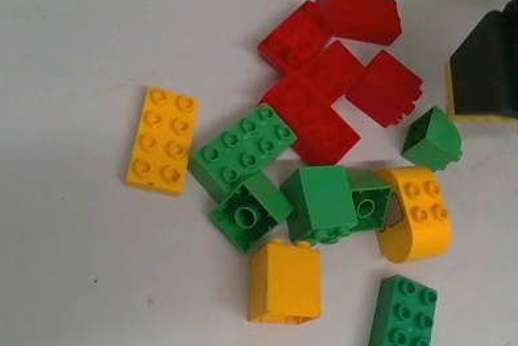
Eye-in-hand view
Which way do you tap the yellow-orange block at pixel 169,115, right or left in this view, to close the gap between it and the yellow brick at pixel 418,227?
right
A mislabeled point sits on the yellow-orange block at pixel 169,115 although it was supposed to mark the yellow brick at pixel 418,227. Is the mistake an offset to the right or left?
left
